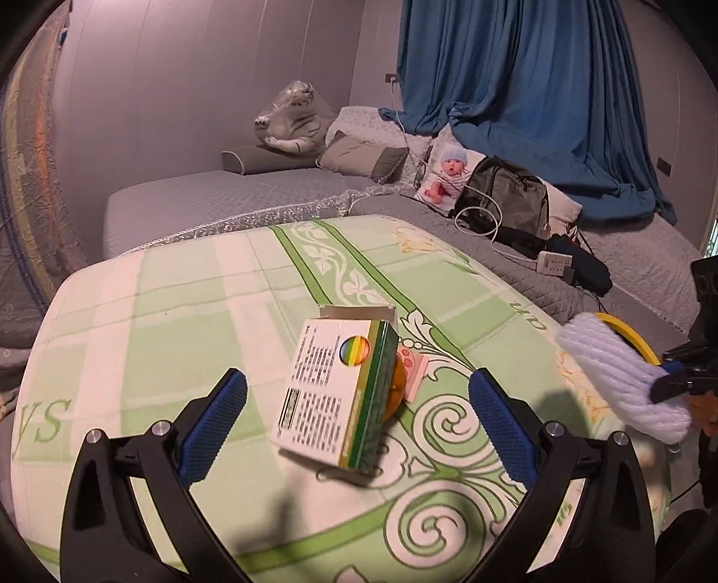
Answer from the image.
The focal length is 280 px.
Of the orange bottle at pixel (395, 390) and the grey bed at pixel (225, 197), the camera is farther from the grey bed.
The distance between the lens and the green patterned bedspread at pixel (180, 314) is 252 millimetres.
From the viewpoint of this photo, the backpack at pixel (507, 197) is 1020 millimetres away.
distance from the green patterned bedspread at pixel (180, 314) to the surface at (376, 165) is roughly 1459 millimetres
